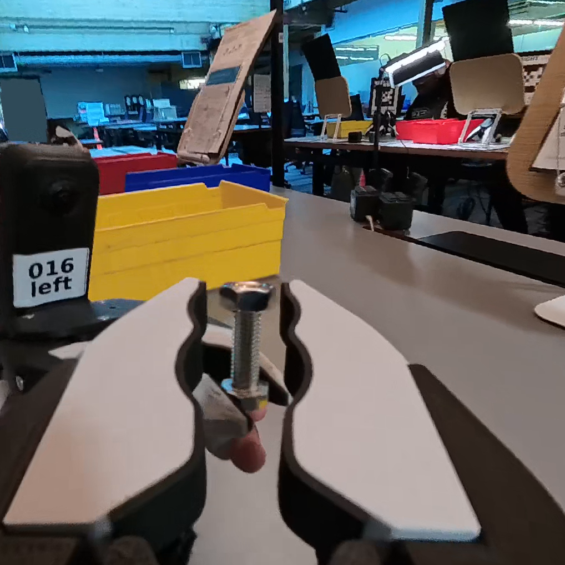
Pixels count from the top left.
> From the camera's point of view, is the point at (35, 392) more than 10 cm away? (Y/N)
N
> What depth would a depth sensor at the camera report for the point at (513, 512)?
Approximately 6.8 cm
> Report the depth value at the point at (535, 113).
Approximately 47.1 cm
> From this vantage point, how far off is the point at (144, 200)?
Approximately 68.4 cm
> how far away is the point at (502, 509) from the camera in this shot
Approximately 6.8 cm
